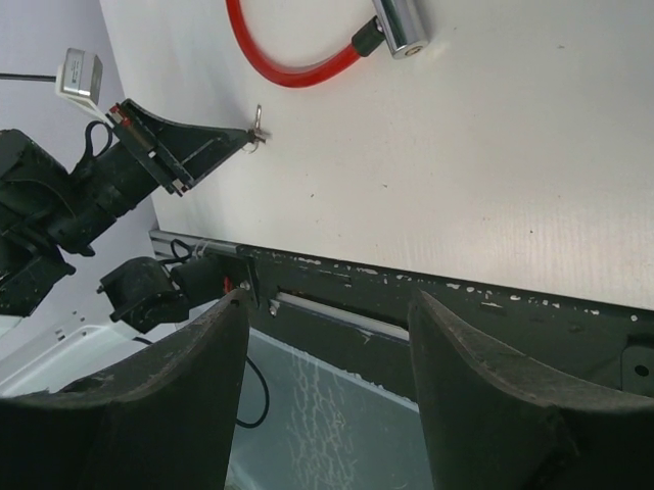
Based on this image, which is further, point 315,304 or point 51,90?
point 51,90

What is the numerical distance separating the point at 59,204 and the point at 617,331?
434 mm

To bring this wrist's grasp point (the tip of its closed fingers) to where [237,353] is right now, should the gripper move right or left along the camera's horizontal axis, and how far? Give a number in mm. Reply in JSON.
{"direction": "left", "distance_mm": 26}

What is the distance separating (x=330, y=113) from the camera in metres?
0.372

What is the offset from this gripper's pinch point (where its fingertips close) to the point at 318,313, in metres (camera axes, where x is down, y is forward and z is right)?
(0.057, 0.321, -0.010)

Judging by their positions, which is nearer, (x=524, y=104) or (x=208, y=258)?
(x=524, y=104)

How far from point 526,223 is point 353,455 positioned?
357mm

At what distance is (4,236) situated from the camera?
0.383 m

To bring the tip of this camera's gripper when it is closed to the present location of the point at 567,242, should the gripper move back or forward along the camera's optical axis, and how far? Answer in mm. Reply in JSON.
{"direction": "forward", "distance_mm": 99}

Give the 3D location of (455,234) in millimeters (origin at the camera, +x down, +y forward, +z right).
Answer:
(-7, 308, 90)

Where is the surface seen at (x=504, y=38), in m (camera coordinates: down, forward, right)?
(-0.116, 0.243, 0.099)

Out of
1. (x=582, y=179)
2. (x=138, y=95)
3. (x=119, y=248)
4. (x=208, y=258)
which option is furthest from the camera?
(x=119, y=248)

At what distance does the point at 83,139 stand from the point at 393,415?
2.338 ft

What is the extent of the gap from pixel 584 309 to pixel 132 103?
40.6cm

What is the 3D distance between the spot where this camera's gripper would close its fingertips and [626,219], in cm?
17.2

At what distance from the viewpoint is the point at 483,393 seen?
0.076 m

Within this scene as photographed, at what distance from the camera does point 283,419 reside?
61.9 centimetres

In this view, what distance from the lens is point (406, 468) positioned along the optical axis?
42.6 cm

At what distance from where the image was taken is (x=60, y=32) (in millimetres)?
750

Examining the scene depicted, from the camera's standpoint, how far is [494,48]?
9.82 inches

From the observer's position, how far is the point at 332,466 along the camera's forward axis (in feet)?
1.792

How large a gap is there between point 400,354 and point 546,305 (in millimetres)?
146

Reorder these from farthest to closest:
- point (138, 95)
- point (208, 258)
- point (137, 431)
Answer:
point (138, 95), point (208, 258), point (137, 431)

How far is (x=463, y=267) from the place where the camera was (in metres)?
0.311

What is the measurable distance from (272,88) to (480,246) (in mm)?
254

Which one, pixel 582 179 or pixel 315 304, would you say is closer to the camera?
pixel 582 179

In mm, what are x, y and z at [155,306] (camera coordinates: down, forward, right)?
(75, 533, -206)
